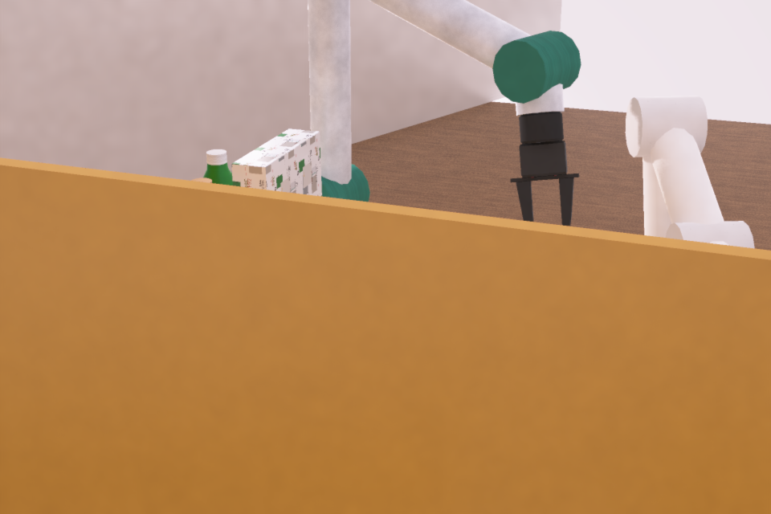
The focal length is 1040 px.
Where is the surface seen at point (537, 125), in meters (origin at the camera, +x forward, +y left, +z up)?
(1.522, -0.223, 0.192)

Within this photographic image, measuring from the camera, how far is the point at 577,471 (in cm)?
91.6

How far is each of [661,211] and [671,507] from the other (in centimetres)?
66.5

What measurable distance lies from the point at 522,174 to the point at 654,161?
195 millimetres

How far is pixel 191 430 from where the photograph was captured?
41.93 inches

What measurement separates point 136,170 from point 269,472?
3.505 m

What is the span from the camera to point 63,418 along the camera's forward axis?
1127mm

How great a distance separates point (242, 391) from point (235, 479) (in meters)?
0.108

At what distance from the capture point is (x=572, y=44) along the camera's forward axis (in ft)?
5.068

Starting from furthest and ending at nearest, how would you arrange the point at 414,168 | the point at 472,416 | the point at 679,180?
the point at 414,168, the point at 679,180, the point at 472,416

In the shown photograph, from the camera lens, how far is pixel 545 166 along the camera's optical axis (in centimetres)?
154.2

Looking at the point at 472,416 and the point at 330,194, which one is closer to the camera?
the point at 472,416

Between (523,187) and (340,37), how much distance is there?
0.401 metres

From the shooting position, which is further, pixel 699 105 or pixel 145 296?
pixel 699 105

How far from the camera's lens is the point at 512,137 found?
5.392m

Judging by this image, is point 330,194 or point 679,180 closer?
point 679,180

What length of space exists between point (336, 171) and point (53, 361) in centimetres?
77.4

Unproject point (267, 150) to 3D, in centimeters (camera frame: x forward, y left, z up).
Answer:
(150.8, 17.2, 15.5)

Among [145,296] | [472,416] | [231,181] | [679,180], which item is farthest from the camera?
[231,181]

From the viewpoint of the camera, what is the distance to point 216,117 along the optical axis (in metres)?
4.619

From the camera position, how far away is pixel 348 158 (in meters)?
1.786

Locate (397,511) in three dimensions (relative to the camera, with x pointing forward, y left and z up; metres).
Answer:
(1.005, -0.012, -0.247)

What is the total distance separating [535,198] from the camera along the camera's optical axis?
4.505 m
